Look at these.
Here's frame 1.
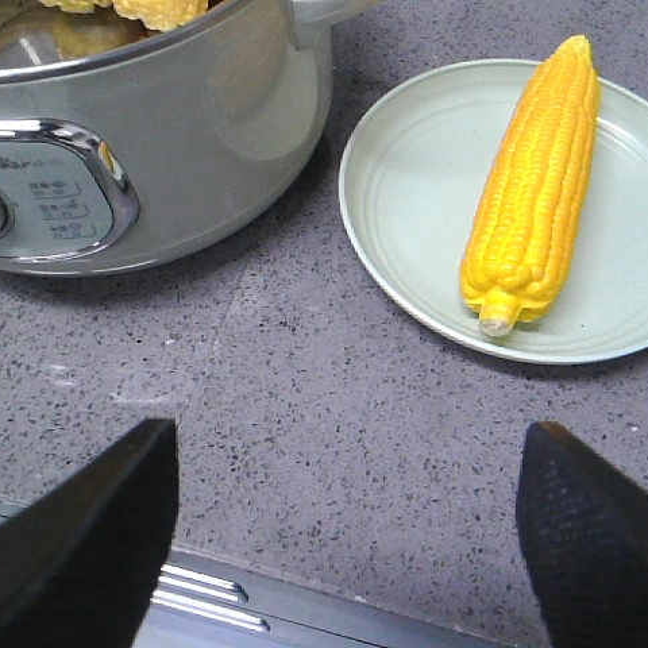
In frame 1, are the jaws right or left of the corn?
Left.
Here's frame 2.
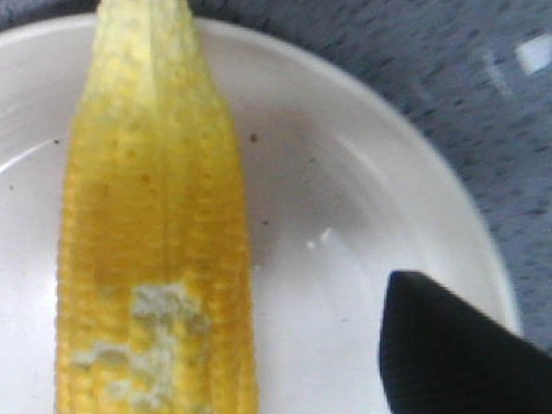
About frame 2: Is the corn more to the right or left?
Left.
